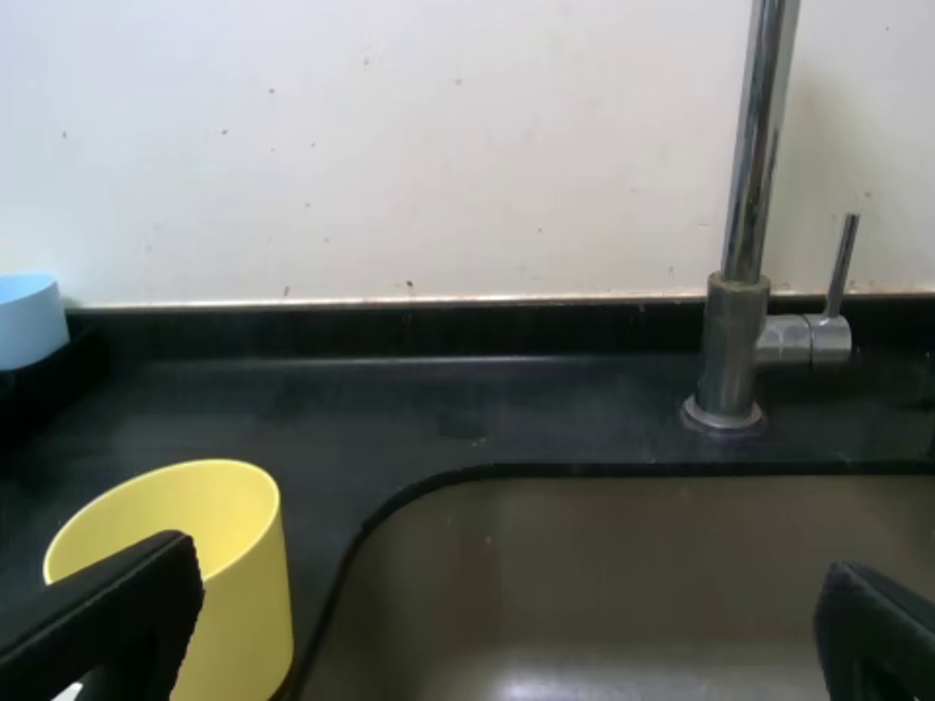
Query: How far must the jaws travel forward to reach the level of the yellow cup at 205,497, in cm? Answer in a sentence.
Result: The forward distance from the fingertips along the tool axis to the yellow cup at 205,497 is 13.2 cm.
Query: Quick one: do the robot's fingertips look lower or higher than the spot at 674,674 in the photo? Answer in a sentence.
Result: The robot's fingertips are higher in the photo.
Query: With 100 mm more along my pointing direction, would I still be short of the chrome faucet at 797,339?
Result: yes
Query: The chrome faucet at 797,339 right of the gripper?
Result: yes
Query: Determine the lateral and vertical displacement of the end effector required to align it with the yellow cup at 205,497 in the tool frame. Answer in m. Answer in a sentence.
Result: To center the yellow cup at 205,497 on the tool axis, the gripper moves 0.128 m left and 0.100 m down.
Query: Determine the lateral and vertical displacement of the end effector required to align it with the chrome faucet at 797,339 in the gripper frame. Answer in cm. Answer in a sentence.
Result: To line the gripper up with the chrome faucet at 797,339 in its own frame, it should move 16.7 cm right and 9.4 cm down.
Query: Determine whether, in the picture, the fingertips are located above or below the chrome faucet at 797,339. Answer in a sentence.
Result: In the picture, the fingertips are below the chrome faucet at 797,339.
